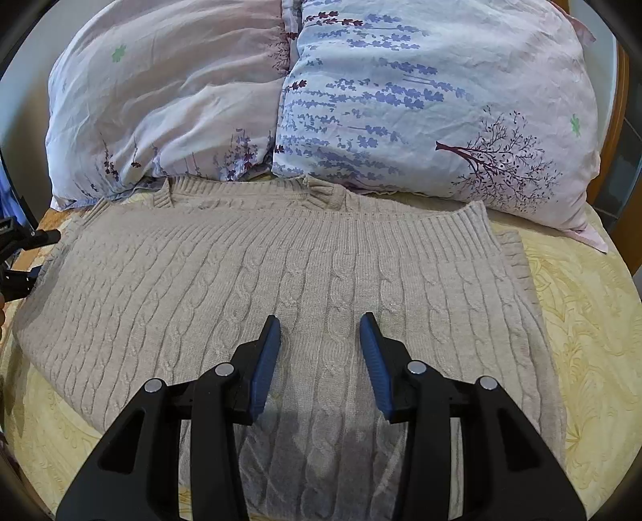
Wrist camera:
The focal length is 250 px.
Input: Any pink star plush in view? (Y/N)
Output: N
Input: Can you see the sweater? (Y/N)
Output: Y
Input: Find the distance between the surface at 320,258 and the camera.
Output: 15.9 cm
Input: Camera distance of the surface at 217,293?
Output: 13.9 cm
